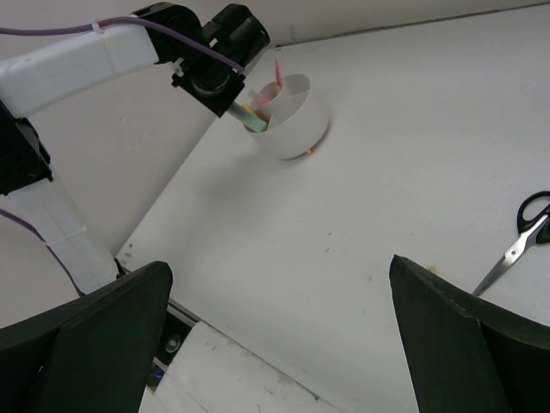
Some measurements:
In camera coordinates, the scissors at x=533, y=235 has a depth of 423 mm.
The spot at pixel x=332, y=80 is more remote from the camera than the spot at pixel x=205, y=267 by 117 mm.
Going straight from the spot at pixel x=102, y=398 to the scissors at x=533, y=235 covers 465 mm.
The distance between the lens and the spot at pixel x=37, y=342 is 76 mm.
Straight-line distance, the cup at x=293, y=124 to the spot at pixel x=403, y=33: 334 mm.
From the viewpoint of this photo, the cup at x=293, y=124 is 681 mm away.
